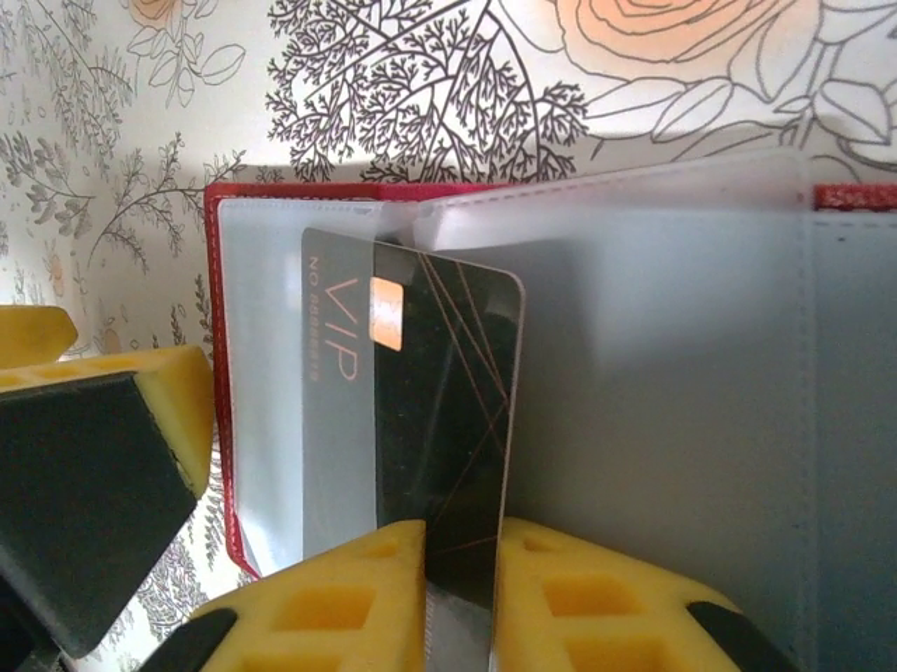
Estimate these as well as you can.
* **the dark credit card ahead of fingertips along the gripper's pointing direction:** 13 mm
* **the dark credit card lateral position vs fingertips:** left by 8 mm
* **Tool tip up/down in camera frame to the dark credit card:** up
